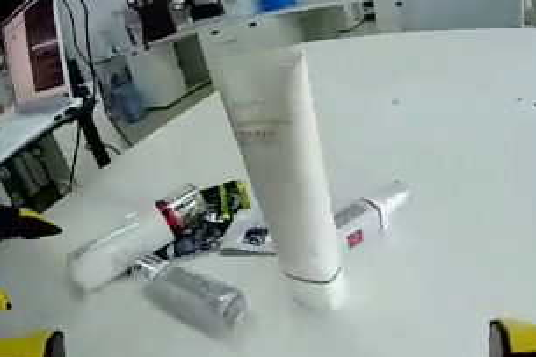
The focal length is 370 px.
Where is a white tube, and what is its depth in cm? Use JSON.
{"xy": [266, 85], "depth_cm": 19.2}
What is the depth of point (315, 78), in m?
0.786
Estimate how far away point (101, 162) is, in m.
0.837
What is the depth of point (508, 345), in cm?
7.3
